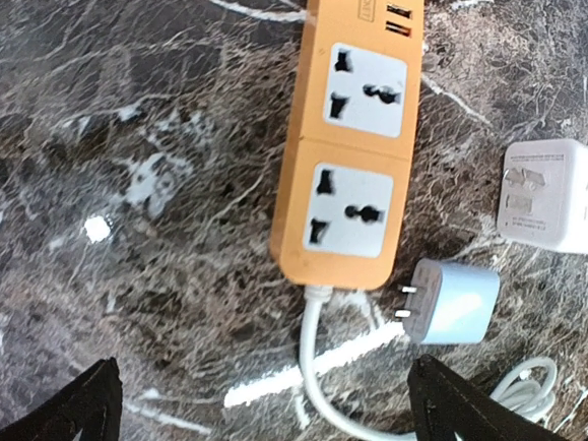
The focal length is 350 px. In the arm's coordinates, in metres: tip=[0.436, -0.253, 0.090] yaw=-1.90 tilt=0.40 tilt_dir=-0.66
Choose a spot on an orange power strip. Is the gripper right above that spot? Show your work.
Orange power strip: pixel (349, 143)
Going straight down, the gripper lands at: (249, 304)
Offset right in the image ≈ 0.038 m
Offset up in the image ≈ 0.072 m
Image right, in the arm's axes = (cos(yaw), sin(yaw)) = (cos(-1.90), sin(-1.90)) = (-0.323, -0.946)
Image up, in the arm's axes = (-sin(yaw), cos(yaw)) = (0.946, -0.323)
Move = offset right × image right + offset up × image up = 0.038 × (-0.323, -0.946) + 0.072 × (0.946, -0.323) = (0.056, -0.059) m
Goal = tip + move = (0.436, -0.253) + (0.056, -0.059) = (0.492, -0.312) m
Distance to move = √(0.056² + (-0.059)²) = 0.081 m
Lined up (within 0.02 m)? 0.081 ≥ 0.02, so no
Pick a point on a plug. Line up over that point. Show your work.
Plug: pixel (451, 296)
Going straight down, the gripper lands at: (249, 304)
Offset right in the image ≈ 0.095 m
Offset up in the image ≈ 0.002 m
Image right, in the arm's axes = (cos(yaw), sin(yaw)) = (cos(-1.90), sin(-1.90)) = (-0.323, -0.946)
Image up, in the arm's axes = (-sin(yaw), cos(yaw)) = (0.946, -0.323)
Move = offset right × image right + offset up × image up = 0.095 × (-0.323, -0.946) + 0.002 × (0.946, -0.323) = (-0.029, -0.091) m
Goal = tip + move = (0.436, -0.253) + (-0.029, -0.091) = (0.407, -0.344) m
Distance to move = √((-0.029)² + (-0.091)²) = 0.096 m
Lined up before the move (within 0.02 m)? 0.096 ≥ 0.02, so no
